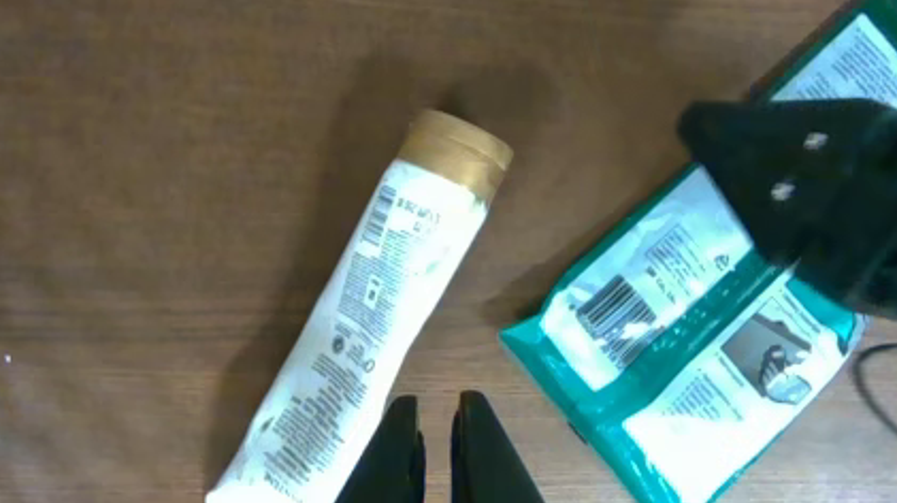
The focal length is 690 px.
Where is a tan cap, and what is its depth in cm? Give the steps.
Position in the image: (450, 145)
Edge pixels: (409, 128), (504, 175)
Span in the image = √((504 − 409)² + (175 − 128)²) = 106 px
Real span ≈ 4.6 cm
Distance from the camera = focal length × real span / span in the image = 690 × 4.6 / 106 = 29.9 cm
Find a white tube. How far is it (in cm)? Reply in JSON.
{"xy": [269, 499], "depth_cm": 29.2}
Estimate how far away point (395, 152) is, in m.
0.333
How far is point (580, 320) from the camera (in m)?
0.340
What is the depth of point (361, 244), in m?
0.301
